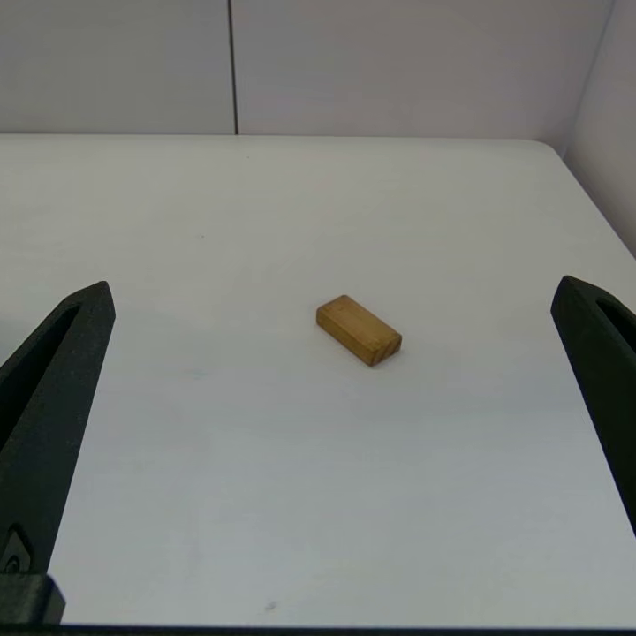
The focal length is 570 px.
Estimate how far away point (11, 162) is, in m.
0.65
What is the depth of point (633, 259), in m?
0.49
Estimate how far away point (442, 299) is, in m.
0.45
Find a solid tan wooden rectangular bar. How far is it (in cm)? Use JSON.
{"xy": [369, 338], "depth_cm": 38.7}
